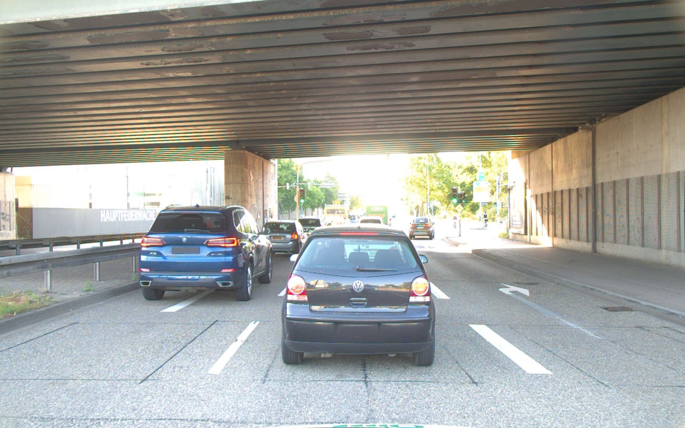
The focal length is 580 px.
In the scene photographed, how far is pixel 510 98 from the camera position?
18.6 meters

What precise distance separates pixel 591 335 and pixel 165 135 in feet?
72.4

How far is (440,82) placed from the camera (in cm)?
1625

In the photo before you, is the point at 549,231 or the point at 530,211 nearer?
the point at 549,231

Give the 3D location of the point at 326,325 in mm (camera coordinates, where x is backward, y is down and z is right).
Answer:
(-5418, 1026, -203)

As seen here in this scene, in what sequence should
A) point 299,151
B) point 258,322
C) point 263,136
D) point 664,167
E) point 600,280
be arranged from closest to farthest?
point 258,322, point 600,280, point 664,167, point 263,136, point 299,151

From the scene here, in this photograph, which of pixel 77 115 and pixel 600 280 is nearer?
pixel 600 280

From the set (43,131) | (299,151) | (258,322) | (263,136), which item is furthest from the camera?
(299,151)

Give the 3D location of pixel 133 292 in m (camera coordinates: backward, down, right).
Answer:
(-12.13, 1.64, -4.53)

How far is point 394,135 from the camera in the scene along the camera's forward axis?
28.8m

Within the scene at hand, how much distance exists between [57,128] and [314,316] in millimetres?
21195

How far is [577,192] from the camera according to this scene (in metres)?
23.1

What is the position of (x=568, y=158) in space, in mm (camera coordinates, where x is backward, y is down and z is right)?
(-24261, -2109, 9278)

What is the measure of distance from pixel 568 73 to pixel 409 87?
14.3ft

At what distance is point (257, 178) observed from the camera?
1270 inches

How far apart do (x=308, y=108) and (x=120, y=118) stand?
726 cm

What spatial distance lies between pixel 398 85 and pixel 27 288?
1049 cm

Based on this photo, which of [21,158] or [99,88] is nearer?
[99,88]

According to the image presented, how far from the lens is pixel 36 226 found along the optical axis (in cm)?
4534

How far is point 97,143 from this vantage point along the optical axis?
94.9 ft

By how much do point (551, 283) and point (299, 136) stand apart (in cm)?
1542

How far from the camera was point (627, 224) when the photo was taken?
1853 centimetres

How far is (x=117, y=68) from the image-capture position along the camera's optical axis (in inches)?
552
